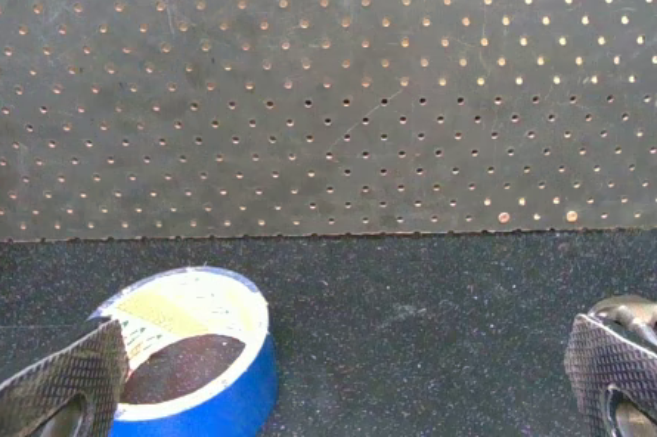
**Question:** does the gripper's pointing line pass within 5 cm of the pegboard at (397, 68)
**Answer:** Yes

**Question:** Operator check: the tape roll left or right of TCP? Tell me briefly.
**Answer:** The answer is left.

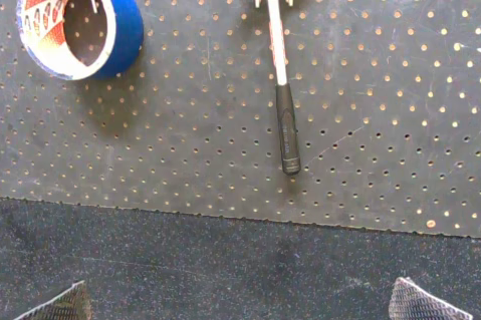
**Question:** does the gripper's pointing line pass within 3.1 cm of the moulded black handle at (290, 158)
**Answer:** No

**Question:** Operator check: the tape roll left or right of TCP? Tell me briefly.
**Answer:** The answer is left.

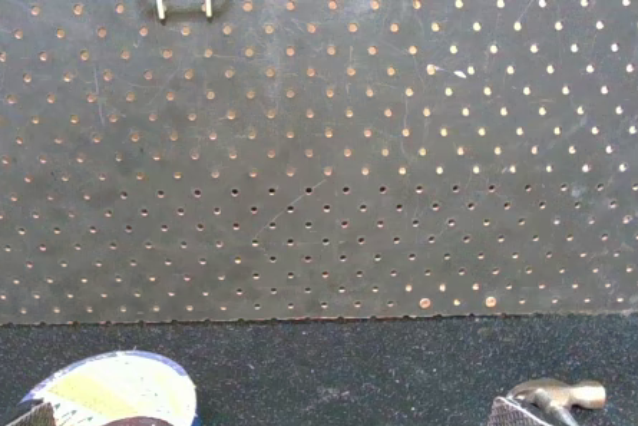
**Question:** does the gripper's pointing line pass within 4.6 cm of the pegboard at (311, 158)
**Answer:** Yes

**Question:** Operator check: the tape roll left or right of TCP? Tell me briefly.
**Answer:** The answer is left.

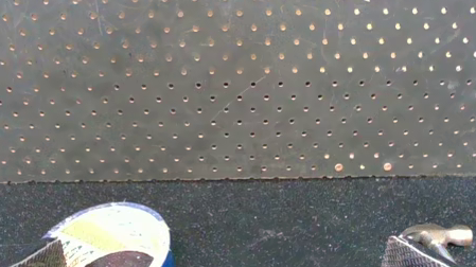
**Question:** Operator check: the tape roll left or right of TCP? Tell me briefly.
**Answer:** The answer is left.

